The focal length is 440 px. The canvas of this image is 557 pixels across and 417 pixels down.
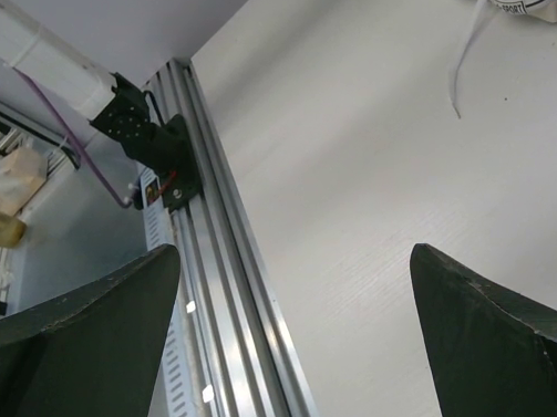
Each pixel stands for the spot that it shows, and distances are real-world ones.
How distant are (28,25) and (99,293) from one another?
1.631 feet

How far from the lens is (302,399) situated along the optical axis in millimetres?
384

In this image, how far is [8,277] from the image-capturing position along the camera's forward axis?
92.6 centimetres

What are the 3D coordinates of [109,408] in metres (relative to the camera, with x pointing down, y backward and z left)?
(0.044, -0.098, 0.037)

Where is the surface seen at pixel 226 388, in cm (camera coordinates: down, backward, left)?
(18.0, -44.1, 5.1)

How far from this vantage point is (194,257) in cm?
56.5

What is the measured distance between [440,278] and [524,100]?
1.056 ft

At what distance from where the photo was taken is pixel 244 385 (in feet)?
1.409

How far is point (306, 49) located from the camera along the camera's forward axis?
60.6cm

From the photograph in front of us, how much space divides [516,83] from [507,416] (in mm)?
375

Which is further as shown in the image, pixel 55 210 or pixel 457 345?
pixel 55 210

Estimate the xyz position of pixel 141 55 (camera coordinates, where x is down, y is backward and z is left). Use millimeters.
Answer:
(-303, -866, 271)

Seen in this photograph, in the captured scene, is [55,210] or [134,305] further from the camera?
[55,210]

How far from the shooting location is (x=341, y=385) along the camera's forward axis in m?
0.364

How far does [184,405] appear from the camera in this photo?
0.465 metres

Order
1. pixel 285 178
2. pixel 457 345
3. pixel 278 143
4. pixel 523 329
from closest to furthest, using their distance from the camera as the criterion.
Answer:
pixel 523 329
pixel 457 345
pixel 285 178
pixel 278 143

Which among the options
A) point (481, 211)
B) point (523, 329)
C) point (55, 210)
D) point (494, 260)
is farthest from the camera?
point (55, 210)

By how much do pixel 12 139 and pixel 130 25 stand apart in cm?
54.2

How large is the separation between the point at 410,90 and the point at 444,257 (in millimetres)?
367

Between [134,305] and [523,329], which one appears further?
[134,305]

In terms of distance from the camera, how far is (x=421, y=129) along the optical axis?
42.1 centimetres

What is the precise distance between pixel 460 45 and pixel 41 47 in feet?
1.497

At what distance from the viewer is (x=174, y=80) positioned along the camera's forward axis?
0.829 m
